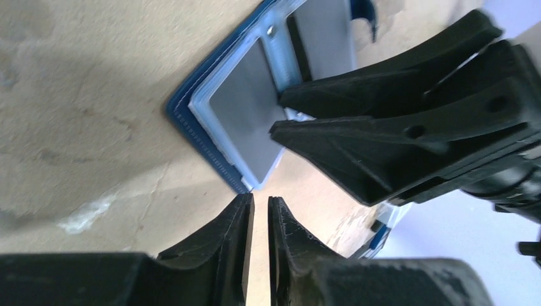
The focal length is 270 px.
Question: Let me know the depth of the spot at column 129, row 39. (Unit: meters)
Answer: 0.111 meters.

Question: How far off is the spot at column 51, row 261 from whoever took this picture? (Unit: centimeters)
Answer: 3.2 centimeters.

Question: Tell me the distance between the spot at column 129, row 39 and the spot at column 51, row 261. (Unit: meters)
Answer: 0.104 meters.

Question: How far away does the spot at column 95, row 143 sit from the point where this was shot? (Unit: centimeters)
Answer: 11.6 centimeters.

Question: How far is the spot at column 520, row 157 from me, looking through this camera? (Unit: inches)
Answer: 4.9 inches.

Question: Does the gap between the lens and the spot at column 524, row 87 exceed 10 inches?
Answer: No.

